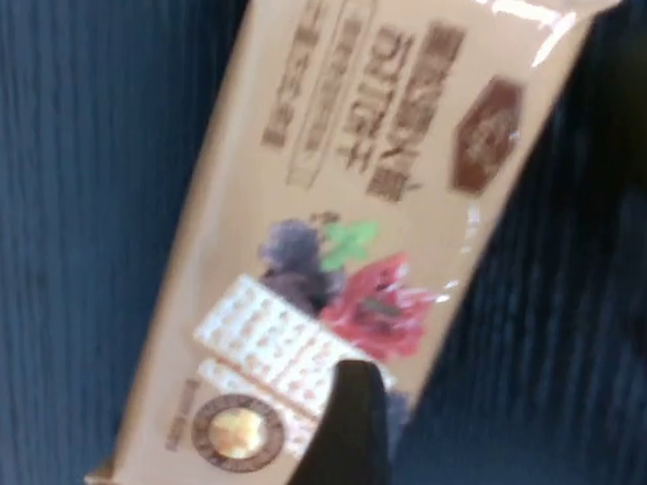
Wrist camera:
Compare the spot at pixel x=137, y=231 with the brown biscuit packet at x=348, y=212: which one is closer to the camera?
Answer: The brown biscuit packet at x=348, y=212, by the look of it.
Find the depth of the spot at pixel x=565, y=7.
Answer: It's 4.9 in away.
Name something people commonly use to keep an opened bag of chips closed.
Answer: A clothespin or bag clip
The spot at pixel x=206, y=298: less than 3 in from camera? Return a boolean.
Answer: False
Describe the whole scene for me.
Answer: A long, shiny packet printed with text and food pictures lies at an angle on a dark, streaked surface. A black shape, probably part of the gripper, reaches in from the bottom edge. The picture is somewhat blurry.
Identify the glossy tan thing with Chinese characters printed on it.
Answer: It is a packet of biscuits or crackers.
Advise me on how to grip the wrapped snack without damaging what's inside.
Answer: Gently, by its long sides
